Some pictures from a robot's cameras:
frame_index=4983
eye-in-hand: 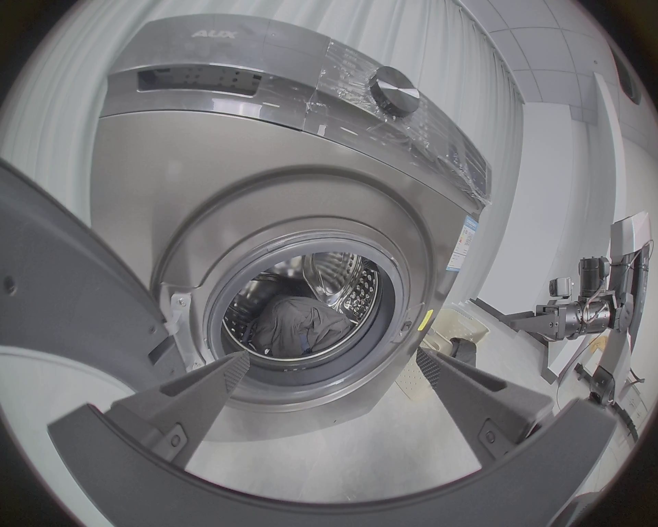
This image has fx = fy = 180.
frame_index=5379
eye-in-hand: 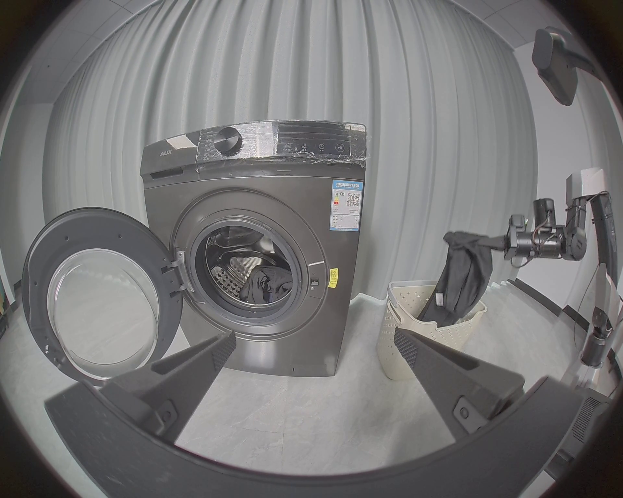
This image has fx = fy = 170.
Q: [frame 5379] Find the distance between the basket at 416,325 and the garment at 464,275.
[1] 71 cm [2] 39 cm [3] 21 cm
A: 3
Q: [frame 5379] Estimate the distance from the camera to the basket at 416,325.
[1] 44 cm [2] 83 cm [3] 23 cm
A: 1
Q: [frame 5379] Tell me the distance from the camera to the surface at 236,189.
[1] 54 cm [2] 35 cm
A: 2
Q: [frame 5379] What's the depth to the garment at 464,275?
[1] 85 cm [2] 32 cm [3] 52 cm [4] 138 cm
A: 2
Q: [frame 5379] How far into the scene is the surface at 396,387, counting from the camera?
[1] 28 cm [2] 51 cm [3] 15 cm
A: 2
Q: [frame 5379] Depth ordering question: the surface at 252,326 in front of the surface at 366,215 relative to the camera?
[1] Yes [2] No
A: 1
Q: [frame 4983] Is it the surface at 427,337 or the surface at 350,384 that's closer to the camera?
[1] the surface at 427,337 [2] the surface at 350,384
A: 2
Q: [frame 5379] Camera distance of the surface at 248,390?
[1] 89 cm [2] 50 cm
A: 2
